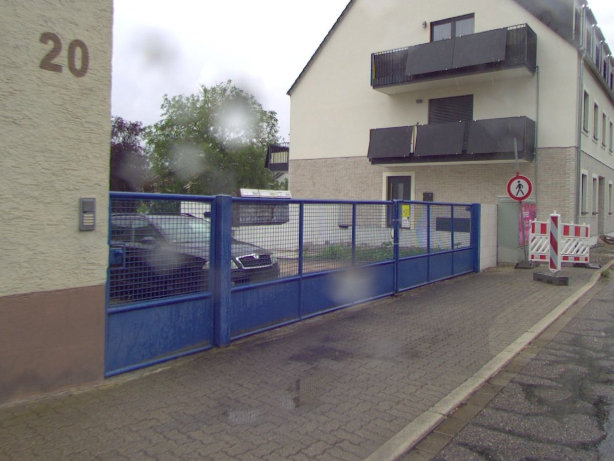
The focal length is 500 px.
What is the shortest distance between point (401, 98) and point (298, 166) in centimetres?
582

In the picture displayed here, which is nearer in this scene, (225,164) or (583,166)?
(583,166)

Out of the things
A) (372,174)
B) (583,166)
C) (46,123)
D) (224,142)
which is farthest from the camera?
(224,142)

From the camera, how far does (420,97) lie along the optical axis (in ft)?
64.4

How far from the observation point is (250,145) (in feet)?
144

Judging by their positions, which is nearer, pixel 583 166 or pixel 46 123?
pixel 46 123

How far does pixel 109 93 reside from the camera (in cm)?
396

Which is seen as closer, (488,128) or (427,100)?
(488,128)

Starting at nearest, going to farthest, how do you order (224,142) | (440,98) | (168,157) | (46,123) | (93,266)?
(46,123)
(93,266)
(440,98)
(168,157)
(224,142)

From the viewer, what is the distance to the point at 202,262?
4.90 meters

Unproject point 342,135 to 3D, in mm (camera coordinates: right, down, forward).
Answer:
(1534, -4049, 21955)

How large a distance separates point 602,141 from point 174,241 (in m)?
21.3

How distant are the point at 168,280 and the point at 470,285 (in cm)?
533

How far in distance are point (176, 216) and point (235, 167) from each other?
38.9 metres

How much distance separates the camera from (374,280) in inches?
309

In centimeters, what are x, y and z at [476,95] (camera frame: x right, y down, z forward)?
(622, -477, 1832)

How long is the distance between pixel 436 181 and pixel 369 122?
3.85 meters

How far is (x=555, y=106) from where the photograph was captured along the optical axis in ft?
55.1

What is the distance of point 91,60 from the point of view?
3802 mm

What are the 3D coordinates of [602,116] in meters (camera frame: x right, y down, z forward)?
(12.14, -4.55, 20.76)

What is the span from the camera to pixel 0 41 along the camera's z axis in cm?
327

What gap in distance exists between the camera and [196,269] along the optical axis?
487 centimetres

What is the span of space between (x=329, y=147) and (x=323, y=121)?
49.1 inches
